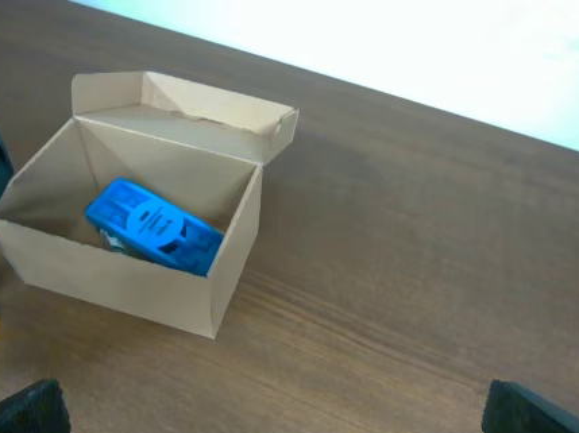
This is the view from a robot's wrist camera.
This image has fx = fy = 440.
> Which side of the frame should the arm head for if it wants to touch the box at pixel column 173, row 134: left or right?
left
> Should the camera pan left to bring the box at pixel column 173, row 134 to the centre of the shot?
yes
